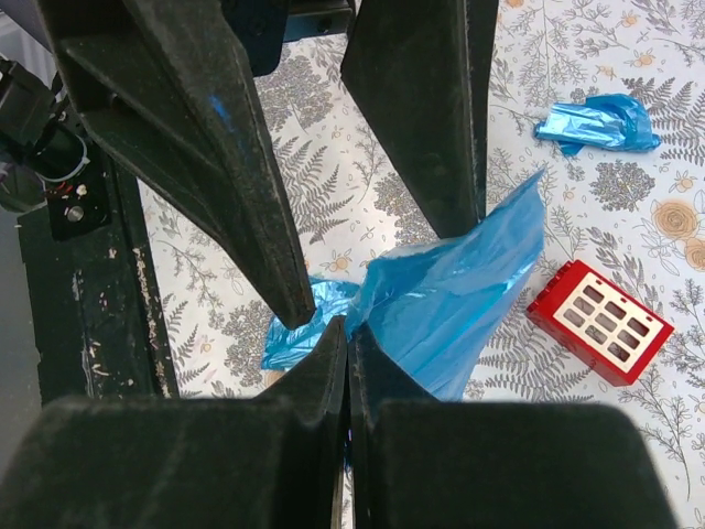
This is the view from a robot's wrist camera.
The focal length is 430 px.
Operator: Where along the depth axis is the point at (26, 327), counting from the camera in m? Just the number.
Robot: 0.472
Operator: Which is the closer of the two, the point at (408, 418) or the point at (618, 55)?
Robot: point at (408, 418)
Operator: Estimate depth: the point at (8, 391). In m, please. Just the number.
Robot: 0.452
